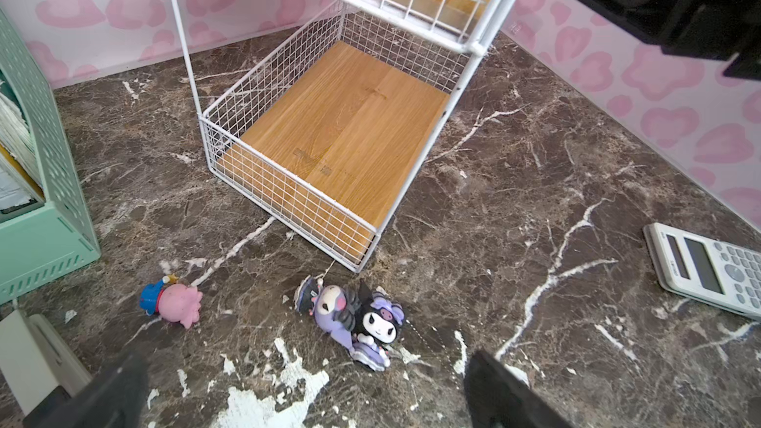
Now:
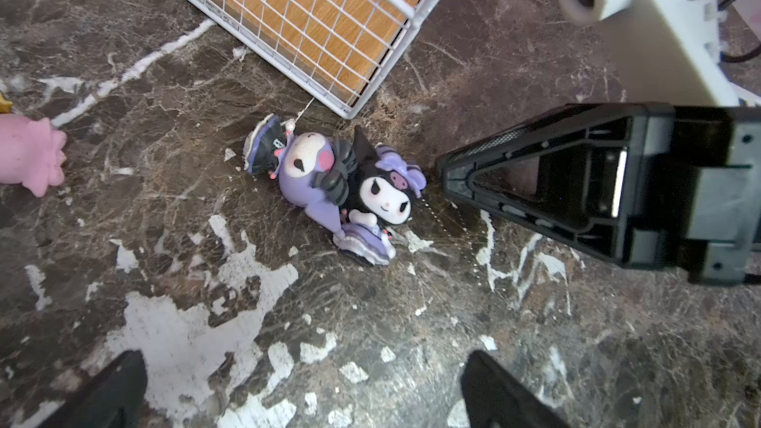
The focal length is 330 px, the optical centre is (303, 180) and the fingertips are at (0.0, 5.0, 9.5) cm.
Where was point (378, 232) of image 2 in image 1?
[376, 348]
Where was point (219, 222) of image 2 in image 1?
[280, 343]
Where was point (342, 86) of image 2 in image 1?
[350, 255]
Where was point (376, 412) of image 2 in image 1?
out of view
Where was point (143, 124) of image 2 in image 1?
[237, 282]
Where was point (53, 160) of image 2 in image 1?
[195, 307]
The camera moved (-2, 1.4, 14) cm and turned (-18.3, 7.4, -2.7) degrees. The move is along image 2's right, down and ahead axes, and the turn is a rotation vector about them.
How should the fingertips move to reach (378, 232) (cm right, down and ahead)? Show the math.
In image 1: (376, 348)
Lens distortion: small
Without the rotation = (376, 348) rotated by (18.3, -7.4, 2.7) degrees = (322, 230)
Disparity in x = 322 - 378 = -56 px
Pixels from centre = 322 - 303 = 19 px
Depth = (focal length × move right - pixels from centre × move ahead) / disparity = (330 × (-2) - 19 × 14) / (-56) = (-660 - 266) / (-56) = -926 / (-56) = 16.5 cm
Right of the camera ≈ 3.8 cm
Down from the camera ≈ 2.4 cm
Offset = (right, down, depth) - fingertips = (3.8, 2.4, 16.5) - (0.0, 5.0, 9.5) = (3.8, -2.6, 7.0) cm
Between the fingers? no
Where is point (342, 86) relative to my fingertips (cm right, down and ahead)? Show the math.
In image 1: (350, 255)
Lens distortion: small, but non-square pixels can throw off triangulation
Depth by eye ≈ 20.0 cm
Right of the camera ≈ 2.4 cm
Down from the camera ≈ -5.4 cm
Offset = (right, down, depth) - fingertips = (2.4, -5.4, 20.0) - (0.0, 5.0, 9.5) = (2.4, -10.4, 10.5) cm
Between the fingers? no
